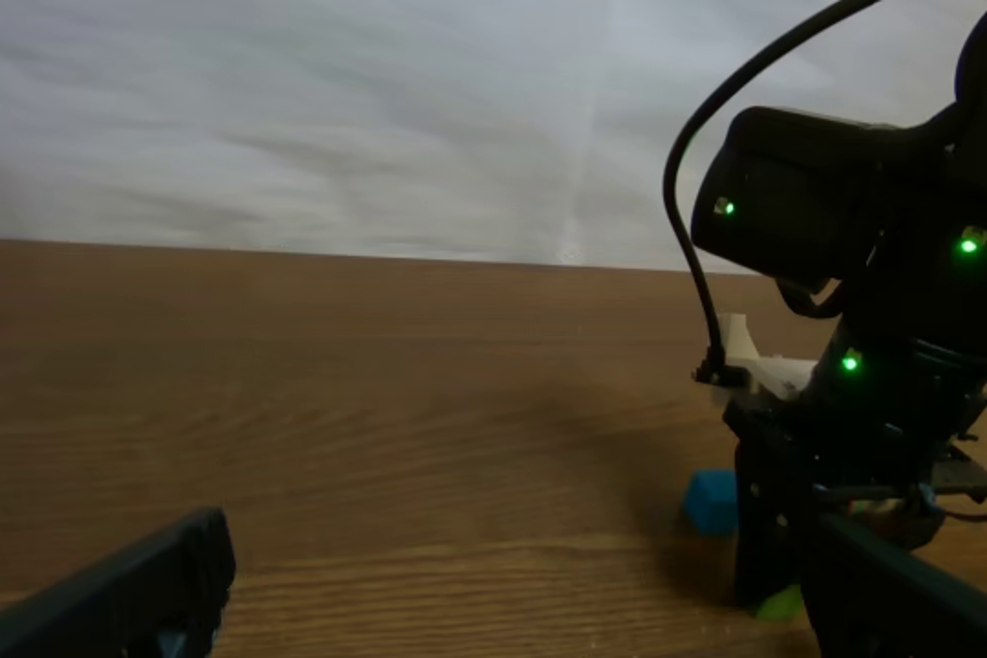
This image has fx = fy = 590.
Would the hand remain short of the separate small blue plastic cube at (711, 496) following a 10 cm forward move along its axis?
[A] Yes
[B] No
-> [A]
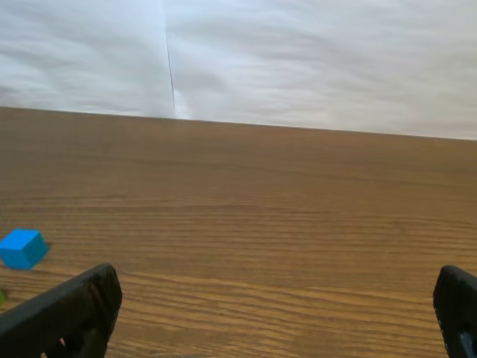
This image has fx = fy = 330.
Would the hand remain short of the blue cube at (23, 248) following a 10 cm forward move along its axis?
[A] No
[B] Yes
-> [B]
